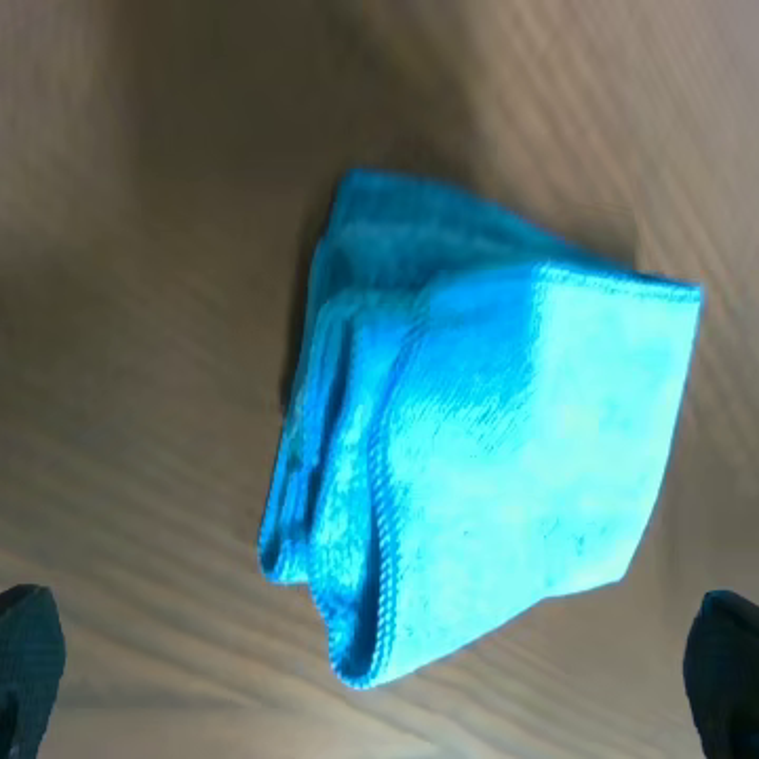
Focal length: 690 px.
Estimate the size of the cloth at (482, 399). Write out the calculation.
Actual size ≈ 14.5 cm
Edge pixels: (427, 663), (520, 219)
Size in pixels = sqrt((520 - 427)^2 + (663 - 219)^2) = 454 px
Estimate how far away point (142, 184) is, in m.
0.167
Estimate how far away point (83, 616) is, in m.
0.180
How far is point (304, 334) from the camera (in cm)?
19.3
